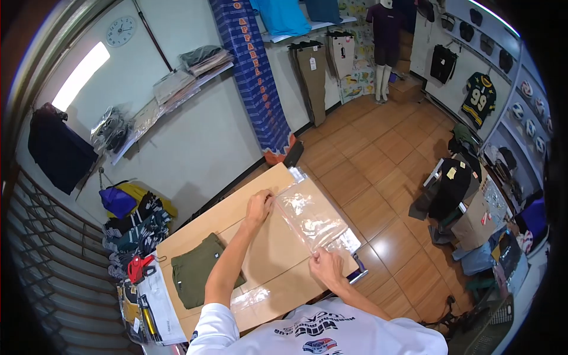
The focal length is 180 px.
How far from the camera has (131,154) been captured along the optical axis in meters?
1.146

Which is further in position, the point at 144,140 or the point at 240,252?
the point at 144,140

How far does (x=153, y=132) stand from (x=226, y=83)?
2.476 feet

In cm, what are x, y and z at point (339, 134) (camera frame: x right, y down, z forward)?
(65.4, -52.5, 191.0)

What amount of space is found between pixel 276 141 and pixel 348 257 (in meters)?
1.329

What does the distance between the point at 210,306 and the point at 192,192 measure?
170.4 centimetres

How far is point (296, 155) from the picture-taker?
1.890m

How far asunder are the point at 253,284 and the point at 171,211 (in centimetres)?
137.7

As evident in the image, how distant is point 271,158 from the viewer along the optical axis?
1.712 m

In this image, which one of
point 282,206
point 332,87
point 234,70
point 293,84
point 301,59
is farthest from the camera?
point 332,87

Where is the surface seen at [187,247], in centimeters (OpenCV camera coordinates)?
(-38.0, 26.9, 64.0)

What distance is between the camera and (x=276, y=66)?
151.8 cm

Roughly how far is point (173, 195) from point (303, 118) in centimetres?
165.7

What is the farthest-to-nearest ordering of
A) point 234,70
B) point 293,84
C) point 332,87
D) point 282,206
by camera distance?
point 332,87 > point 293,84 > point 234,70 > point 282,206

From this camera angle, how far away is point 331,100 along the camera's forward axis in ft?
6.652

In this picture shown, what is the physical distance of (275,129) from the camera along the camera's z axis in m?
1.633

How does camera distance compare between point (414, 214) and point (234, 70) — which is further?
point (414, 214)

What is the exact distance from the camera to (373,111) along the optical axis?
1988 millimetres

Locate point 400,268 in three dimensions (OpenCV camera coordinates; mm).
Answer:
(1014, 728, 1160)

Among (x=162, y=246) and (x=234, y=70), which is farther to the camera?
(x=234, y=70)

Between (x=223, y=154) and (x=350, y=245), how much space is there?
1534 mm

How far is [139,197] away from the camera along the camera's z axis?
3.647ft

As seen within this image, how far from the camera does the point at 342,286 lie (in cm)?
42.3
